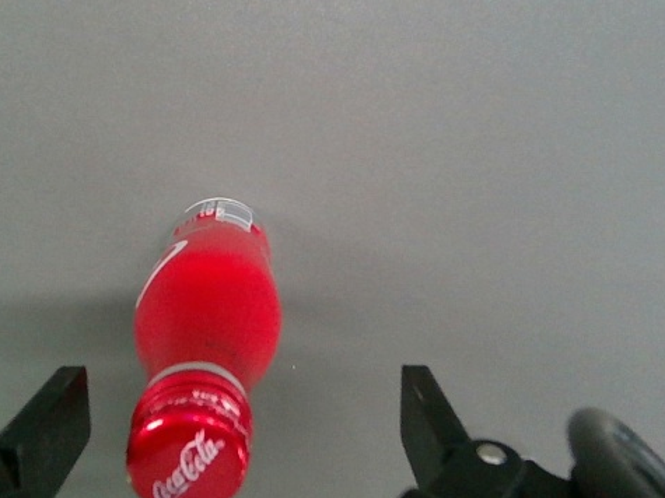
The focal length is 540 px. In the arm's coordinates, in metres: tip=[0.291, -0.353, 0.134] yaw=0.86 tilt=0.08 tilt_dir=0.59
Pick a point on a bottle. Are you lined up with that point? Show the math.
Bottle: pixel (209, 308)
Going straight down, the gripper lands at: (238, 376)
Gap right in the picture: about -0.008 m
Gap up in the picture: about 0.021 m
Picture right, in the arm's axes = (cos(yaw), sin(yaw)) = (cos(0.86), sin(0.86)) = (0.652, 0.758)
Picture up, in the arm's axes = (-sin(yaw), cos(yaw)) = (-0.758, 0.652)
Move = gap right * picture right + gap up * picture up = -0.008 * (0.652, 0.758) + 0.021 * (-0.758, 0.652) = (-0.021, 0.008) m
Goal = tip + move = (0.291, -0.353) + (-0.021, 0.008) = (0.270, -0.345) m
Distance to move = sqrt((-0.021)^2 + 0.008^2) = 0.022 m
Lined up (within 0.02 m)? 0.022 >= 0.02, so no
